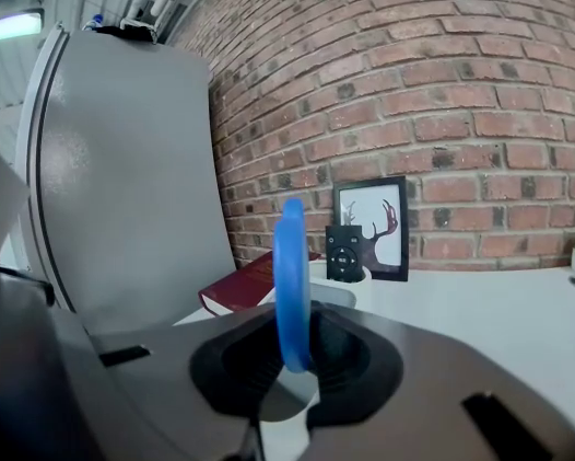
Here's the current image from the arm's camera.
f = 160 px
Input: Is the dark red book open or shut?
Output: Shut
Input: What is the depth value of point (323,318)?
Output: 8.7 centimeters
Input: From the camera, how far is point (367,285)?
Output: 14.8 centimeters
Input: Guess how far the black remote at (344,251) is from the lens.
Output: 17.1 centimeters
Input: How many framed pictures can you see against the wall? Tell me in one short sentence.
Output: There is one framed picture.
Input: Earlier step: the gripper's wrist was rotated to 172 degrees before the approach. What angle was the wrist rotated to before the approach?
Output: 172 degrees
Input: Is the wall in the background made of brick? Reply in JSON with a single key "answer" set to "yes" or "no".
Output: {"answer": "yes"}
